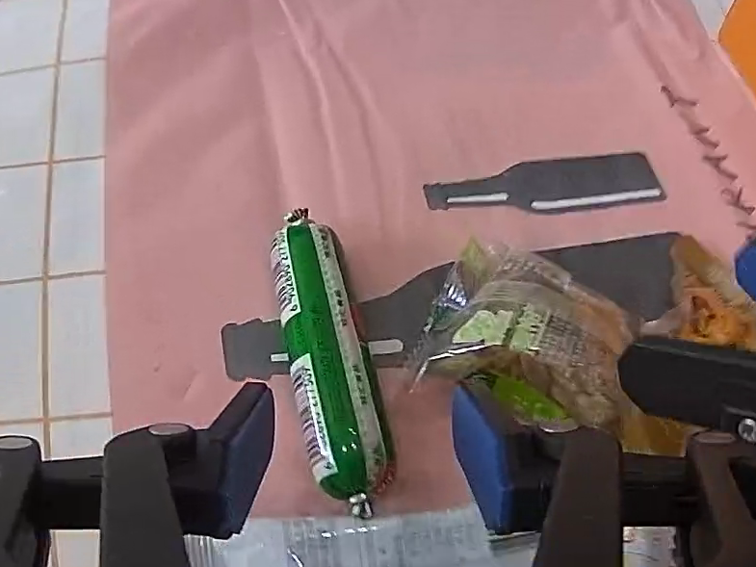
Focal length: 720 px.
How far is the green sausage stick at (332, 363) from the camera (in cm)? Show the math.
Physical size ≈ 2.2 cm
Opposite edges: (290, 374), (368, 354)
Size in the image = √((368 − 290)² + (374 − 354)²) = 81 px
Depth = focal length × physical size ÷ size in the image = 720 × 2.2 ÷ 81 = 19.6 cm
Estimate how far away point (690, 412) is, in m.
0.135
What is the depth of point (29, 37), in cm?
27.6
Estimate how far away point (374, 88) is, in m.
0.282
